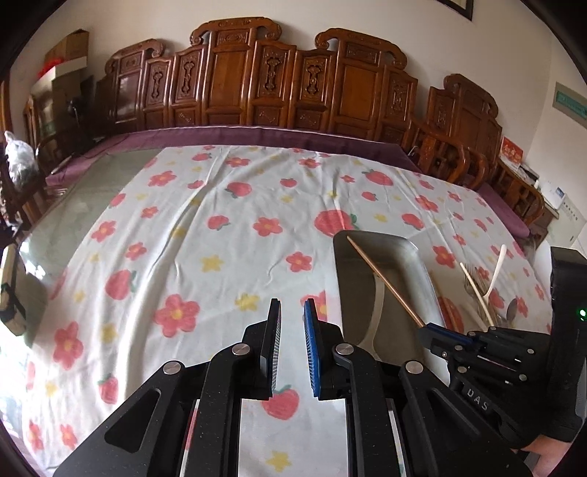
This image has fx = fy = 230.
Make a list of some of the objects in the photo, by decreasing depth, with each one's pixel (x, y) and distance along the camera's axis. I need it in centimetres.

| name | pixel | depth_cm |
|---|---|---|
| carved wooden sofa | [233, 71] | 89.8 |
| floral tablecloth | [195, 250] | 29.4 |
| metal tray | [396, 342] | 23.1 |

